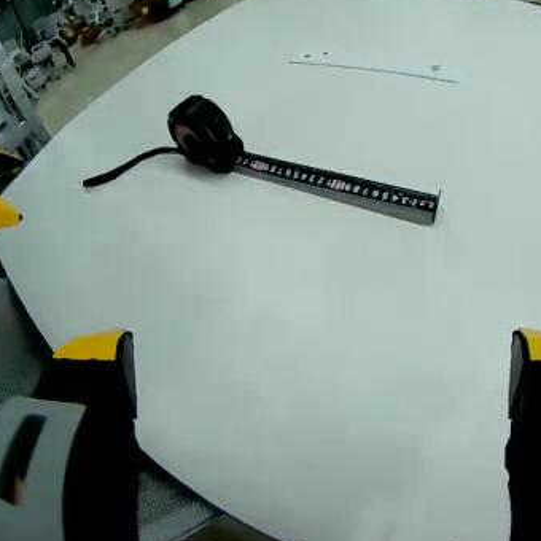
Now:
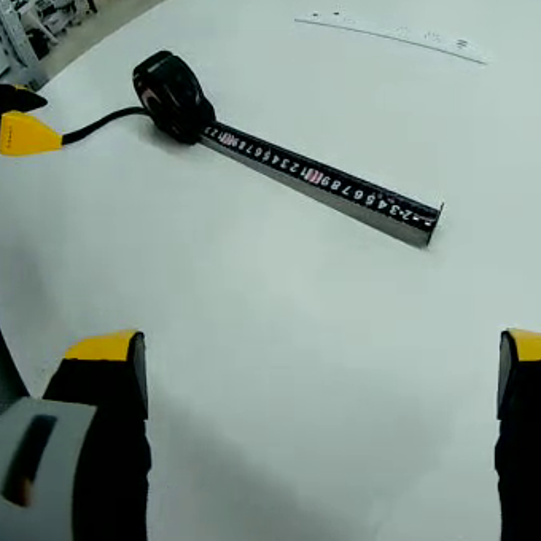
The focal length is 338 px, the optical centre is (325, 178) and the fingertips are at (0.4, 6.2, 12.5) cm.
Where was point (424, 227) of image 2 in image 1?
[429, 209]
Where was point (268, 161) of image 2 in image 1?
[297, 178]
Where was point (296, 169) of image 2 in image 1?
[322, 181]
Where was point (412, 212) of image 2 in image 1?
[418, 200]
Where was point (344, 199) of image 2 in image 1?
[363, 198]
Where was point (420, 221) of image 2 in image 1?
[425, 206]
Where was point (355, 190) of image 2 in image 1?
[372, 190]
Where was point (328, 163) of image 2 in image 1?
[347, 172]
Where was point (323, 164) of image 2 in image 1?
[344, 174]
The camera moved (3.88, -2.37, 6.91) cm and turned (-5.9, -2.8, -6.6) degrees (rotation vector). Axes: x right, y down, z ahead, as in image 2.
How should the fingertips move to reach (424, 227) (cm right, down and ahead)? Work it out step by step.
In image 1: (429, 209)
Lens distortion: small
With the camera's turn undone = (429, 209) rotated by (5.9, 2.8, 6.6) degrees = (444, 187)
Disparity in y = 187 - 227 = -40 px
Pixels from centre = 187 - 178 = 9 px
Depth = (focal length * move down - pixels from centre * move ahead) / disparity = (338 * (-2.37) - 9 * 6.91) / (-40) = (-801.06 - 62.19) / (-40) = -863.25 / (-40) = 21.6 cm
Right of the camera ~ 6.6 cm
Down from the camera ~ 3.3 cm
Offset = (right, down, depth) - fingertips = (6.6, 3.3, 21.6) - (0.4, 6.2, 12.5) = (6.2, -2.9, 9.1) cm
Between the fingers? no
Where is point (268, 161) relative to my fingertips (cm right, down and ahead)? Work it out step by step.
In image 1: (297, 178)
Lens distortion: small
With the camera's turn undone = (297, 178) rotated by (5.9, 2.8, 6.6) degrees = (316, 141)
Disparity in x = 316 - 268 = 48 px
Pixels from centre = 316 - 325 = -9 px
Depth = (focal length * move right - pixels from centre * move ahead) / disparity = (338 * 3.88 - (-9) * 6.91) / 48 = (1311.44 - (-62.19)) / 48 = 1373.63 / 48 = 28.6 cm
Right of the camera = (x - centre x) * depth / focal length = (268 - 325) * 28.6 / 338 = -4.8 cm
Down from the camera = (y - centre y) * depth / focal length = (161 - 178) * 28.6 / 338 = -1.4 cm
Offset = (right, down, depth) - fingertips = (-4.8, -1.4, 28.6) - (0.4, 6.2, 12.5) = (-5.2, -7.6, 16.1) cm
Between the fingers? no
